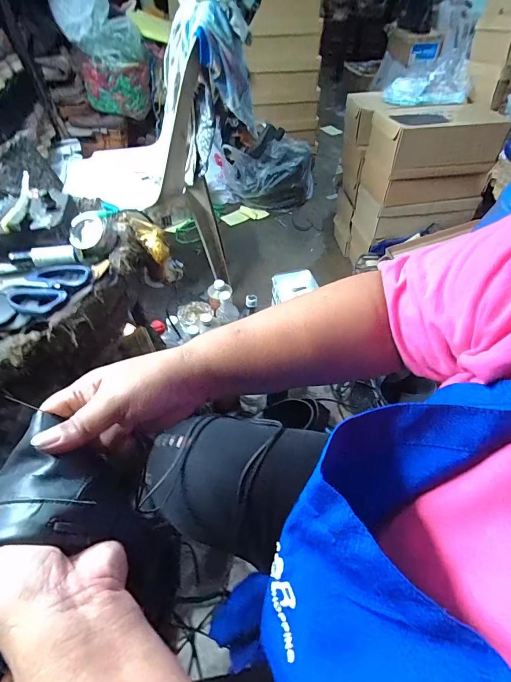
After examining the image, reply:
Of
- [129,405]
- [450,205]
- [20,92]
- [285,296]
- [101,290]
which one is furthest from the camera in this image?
[20,92]

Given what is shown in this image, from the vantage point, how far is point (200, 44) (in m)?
0.671

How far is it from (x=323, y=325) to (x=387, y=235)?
3.061 ft

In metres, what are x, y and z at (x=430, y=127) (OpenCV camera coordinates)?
(0.450, -0.551, 0.901)

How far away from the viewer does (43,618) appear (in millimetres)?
184

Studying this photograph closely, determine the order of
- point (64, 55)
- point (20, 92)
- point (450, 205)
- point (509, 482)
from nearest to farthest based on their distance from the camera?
point (509, 482)
point (450, 205)
point (20, 92)
point (64, 55)

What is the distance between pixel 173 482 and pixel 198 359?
19.0 cm

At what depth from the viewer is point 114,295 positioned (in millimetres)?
444

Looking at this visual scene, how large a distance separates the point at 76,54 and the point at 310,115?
3.410ft

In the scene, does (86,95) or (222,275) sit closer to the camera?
(222,275)

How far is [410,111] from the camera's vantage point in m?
0.979

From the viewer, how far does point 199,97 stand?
0.786 meters

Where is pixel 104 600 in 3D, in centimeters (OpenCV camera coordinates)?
(-8.5, 14.6, 20.0)

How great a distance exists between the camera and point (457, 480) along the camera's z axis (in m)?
0.175

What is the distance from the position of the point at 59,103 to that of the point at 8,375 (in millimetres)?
1562

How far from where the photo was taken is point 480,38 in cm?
98.3

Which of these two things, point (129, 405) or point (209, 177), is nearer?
point (129, 405)

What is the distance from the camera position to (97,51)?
131.4 centimetres

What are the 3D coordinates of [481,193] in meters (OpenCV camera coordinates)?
(0.669, -0.438, 1.037)

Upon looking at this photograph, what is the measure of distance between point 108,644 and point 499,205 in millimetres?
951

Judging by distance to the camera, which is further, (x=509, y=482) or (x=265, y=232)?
(x=265, y=232)

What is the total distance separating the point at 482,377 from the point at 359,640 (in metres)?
0.144

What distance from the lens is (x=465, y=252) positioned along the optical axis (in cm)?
24.2
